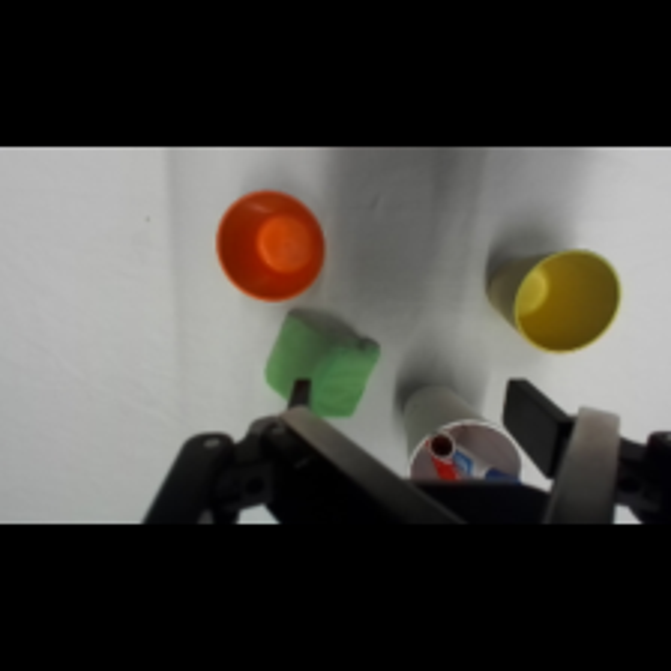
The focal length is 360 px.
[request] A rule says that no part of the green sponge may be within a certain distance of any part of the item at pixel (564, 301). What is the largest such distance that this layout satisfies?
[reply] 106 mm
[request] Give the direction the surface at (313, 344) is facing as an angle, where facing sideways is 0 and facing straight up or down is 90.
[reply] 51°
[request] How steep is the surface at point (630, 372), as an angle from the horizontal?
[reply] 0°
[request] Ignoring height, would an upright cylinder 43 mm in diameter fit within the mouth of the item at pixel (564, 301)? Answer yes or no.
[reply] yes
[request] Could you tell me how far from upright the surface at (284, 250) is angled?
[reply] 89°
